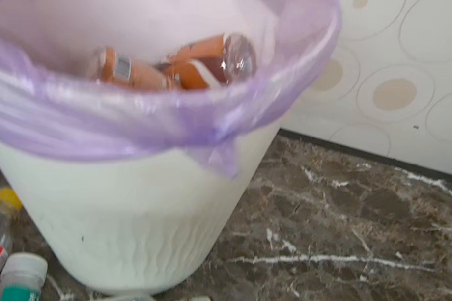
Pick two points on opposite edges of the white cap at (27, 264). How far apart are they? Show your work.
Real size ≈ 3.9 cm
Edge pixels: (6, 262), (47, 267)
Apparent size = √((47 - 6)² + (267 - 262)²) = 41 px
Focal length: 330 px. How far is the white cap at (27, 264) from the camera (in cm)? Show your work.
Depth = focal length × real size / apparent size = 330 × 3.9 / 41 = 31.4 cm
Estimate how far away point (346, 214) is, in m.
0.473
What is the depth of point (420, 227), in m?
0.478
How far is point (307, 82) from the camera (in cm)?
16.6
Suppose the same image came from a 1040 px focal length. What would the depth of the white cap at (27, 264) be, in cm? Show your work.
Depth = focal length × real size / apparent size = 1040 × 3.9 / 41 = 98.9 cm
